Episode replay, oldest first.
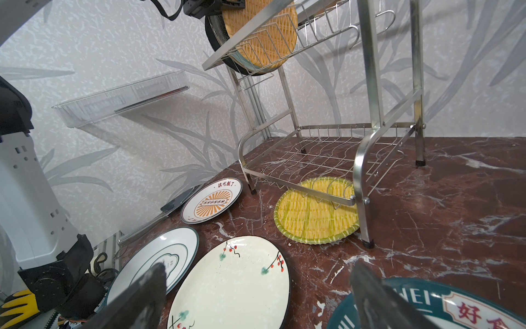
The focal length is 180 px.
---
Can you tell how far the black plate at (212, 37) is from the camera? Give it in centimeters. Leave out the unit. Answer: 36.7
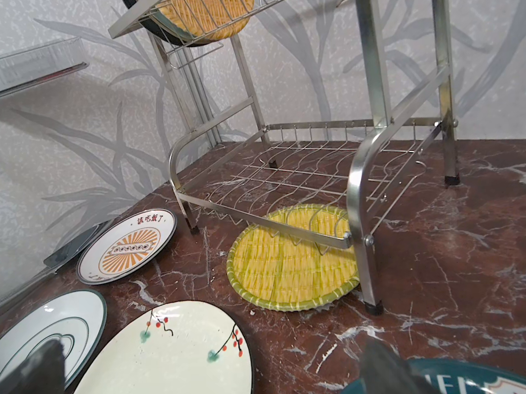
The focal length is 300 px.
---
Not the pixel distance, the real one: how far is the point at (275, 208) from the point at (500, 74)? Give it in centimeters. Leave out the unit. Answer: 37.4
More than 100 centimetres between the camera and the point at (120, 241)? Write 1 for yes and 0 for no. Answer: 0
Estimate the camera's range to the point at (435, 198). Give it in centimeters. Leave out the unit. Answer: 43.7
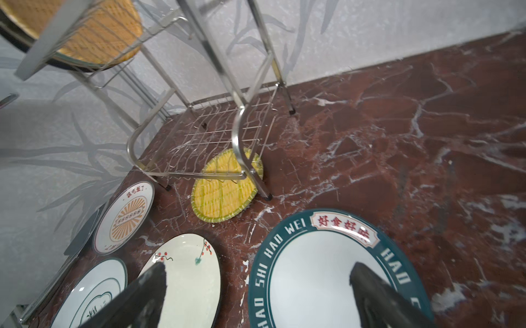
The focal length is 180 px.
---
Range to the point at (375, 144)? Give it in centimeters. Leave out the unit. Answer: 32.8
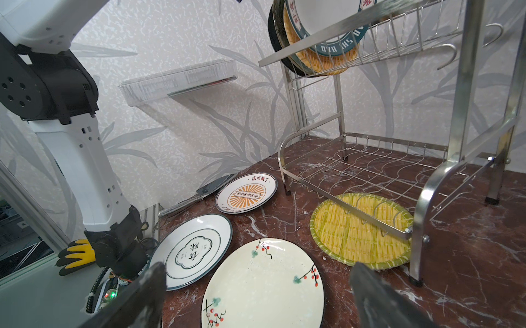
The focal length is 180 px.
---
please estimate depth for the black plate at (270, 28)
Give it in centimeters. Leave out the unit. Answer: 35.7
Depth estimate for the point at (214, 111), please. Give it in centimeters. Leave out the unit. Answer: 74.2
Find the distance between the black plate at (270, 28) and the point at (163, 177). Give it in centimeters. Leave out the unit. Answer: 60.6
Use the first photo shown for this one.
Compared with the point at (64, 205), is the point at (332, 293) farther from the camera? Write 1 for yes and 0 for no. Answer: 0
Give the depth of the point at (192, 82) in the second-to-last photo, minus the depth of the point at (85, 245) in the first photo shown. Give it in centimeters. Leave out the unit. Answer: 33.3
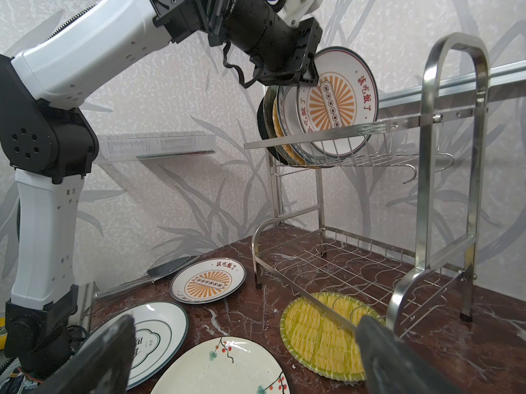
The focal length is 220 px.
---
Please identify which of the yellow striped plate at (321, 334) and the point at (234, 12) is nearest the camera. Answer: point at (234, 12)
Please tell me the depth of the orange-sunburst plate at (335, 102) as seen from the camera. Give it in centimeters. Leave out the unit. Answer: 43.1
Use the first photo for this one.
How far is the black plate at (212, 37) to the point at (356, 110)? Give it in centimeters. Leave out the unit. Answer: 47.1
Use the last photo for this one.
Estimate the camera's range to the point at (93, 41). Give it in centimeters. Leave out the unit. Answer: 24.1
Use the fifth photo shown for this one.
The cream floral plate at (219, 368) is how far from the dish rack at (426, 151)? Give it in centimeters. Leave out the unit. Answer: 41.1
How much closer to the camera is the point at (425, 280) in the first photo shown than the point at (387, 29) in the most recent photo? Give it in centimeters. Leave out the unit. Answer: 34.9
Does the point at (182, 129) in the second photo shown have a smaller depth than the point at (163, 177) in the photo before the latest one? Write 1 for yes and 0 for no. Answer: 0
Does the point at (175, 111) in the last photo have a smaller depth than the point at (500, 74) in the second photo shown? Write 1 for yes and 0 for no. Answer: 0
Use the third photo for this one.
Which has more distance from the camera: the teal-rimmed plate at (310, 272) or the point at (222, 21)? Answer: point at (222, 21)
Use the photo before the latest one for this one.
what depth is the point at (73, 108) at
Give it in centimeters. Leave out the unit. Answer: 28.2
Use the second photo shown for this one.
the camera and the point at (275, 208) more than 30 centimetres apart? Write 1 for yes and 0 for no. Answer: 1
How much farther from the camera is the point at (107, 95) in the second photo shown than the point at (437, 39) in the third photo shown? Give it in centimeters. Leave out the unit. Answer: 30.6
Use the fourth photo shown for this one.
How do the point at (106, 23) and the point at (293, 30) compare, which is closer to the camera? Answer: point at (293, 30)
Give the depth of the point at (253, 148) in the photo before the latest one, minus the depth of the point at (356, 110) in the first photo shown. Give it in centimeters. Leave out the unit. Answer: 26.7
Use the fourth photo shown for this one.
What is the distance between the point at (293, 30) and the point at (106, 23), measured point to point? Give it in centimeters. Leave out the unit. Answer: 57.5
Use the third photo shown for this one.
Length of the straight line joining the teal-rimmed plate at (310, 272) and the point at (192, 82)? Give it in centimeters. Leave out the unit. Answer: 69.5
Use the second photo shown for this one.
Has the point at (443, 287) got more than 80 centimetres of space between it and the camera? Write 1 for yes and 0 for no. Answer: 0
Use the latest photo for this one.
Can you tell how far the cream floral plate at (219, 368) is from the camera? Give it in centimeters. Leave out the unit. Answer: 35.3
